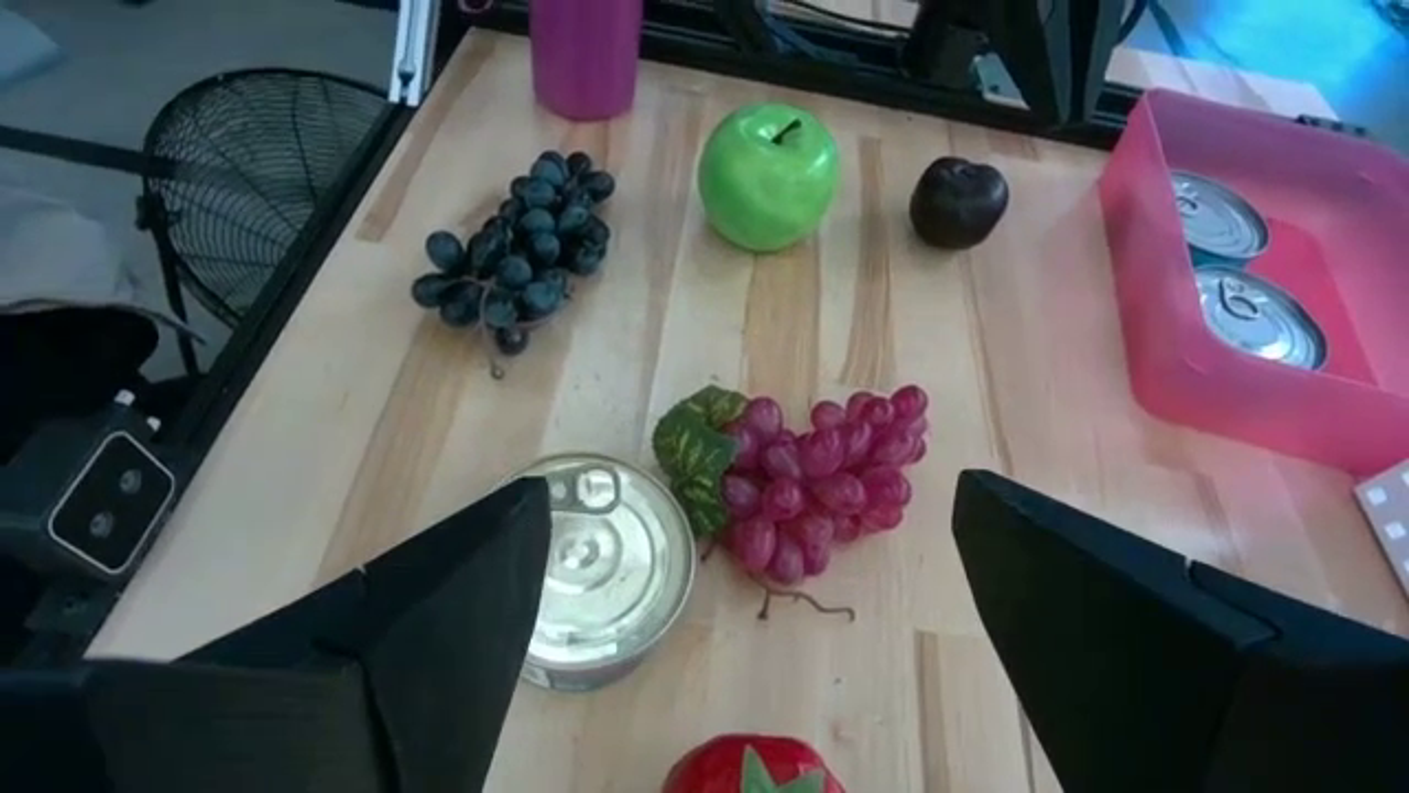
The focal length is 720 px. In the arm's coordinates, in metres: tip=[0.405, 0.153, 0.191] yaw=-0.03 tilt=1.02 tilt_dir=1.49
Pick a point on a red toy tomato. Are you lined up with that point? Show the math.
Red toy tomato: pixel (740, 763)
Where the gripper would land if lowered vertically: (691, 746)
Gap right in the image ≈ 0.013 m
Gap up in the image ≈ -0.008 m
Image right, in the arm's axes = (cos(yaw), sin(yaw)) = (cos(-0.03), sin(-0.03)) = (1.000, -0.030)
Image up, in the arm's axes = (-sin(yaw), cos(yaw)) = (0.030, 1.000)
Move = gap right * image right + gap up * image up = 0.013 * (1.000, -0.030) + (-0.008) * (0.030, 1.000) = (0.013, -0.008) m
New position = tip + move = (0.405, 0.153) + (0.013, -0.008) = (0.418, 0.145) m
Distance to move = sqrt(0.013^2 + (-0.008)^2) = 0.015 m
Lined up (within 0.02 m)? 0.015 < 0.02, so yes
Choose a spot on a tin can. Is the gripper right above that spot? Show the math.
Tin can: pixel (619, 576)
Where the gripper would land if lowered vertically: (691, 746)
Gap right in the image ≈ -0.029 m
Gap up in the image ≈ 0.057 m
Image right, in the arm's axes = (cos(yaw), sin(yaw)) = (cos(-0.03), sin(-0.03)) = (1.000, -0.030)
Image up, in the arm's axes = (-sin(yaw), cos(yaw)) = (0.030, 1.000)
Move = gap right * image right + gap up * image up = -0.029 * (1.000, -0.030) + 0.057 * (0.030, 1.000) = (-0.027, 0.058) m
New position = tip + move = (0.405, 0.153) + (-0.027, 0.058) = (0.378, 0.211) m
Distance to move = sqrt((-0.027)^2 + 0.058^2) = 0.064 m
Lined up (within 0.02 m)? 0.064 >= 0.02, so no
